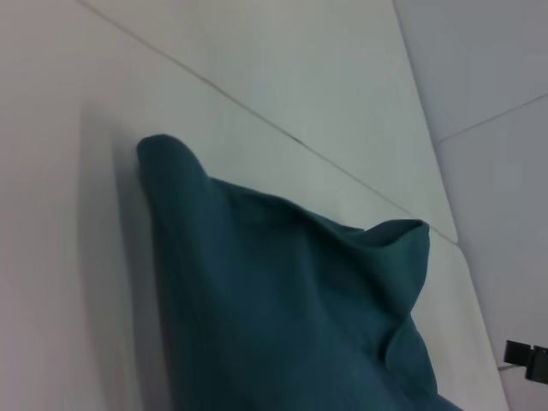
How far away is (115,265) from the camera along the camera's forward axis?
0.252 m

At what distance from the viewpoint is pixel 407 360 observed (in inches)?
17.69

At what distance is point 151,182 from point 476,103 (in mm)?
735

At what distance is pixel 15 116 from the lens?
0.237 m

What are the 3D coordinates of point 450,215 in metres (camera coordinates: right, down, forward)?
(0.290, 0.010, 0.835)

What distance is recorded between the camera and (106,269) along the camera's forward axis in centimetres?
24.8

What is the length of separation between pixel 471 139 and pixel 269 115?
1.763 ft

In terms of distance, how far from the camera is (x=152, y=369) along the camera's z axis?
250 mm

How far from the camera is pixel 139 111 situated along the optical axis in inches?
12.09

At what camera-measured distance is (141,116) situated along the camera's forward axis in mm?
307

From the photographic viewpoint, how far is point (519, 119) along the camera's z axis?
2.696 feet

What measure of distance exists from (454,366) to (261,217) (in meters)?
0.374

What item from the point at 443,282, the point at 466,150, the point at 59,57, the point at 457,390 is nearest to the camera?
the point at 59,57

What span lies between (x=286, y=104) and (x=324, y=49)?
169mm

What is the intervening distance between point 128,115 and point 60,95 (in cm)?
4.3

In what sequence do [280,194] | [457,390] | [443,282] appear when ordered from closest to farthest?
1. [280,194]
2. [457,390]
3. [443,282]

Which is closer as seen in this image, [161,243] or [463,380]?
[161,243]

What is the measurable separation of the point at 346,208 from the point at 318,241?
0.130 metres

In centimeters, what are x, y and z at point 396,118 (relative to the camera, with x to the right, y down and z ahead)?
(18.5, -13.2, 76.4)

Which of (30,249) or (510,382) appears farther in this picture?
(510,382)

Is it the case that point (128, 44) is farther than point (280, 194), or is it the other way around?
point (280, 194)

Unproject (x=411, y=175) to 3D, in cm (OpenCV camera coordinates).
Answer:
(19.8, -4.8, 72.8)

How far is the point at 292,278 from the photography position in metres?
0.347
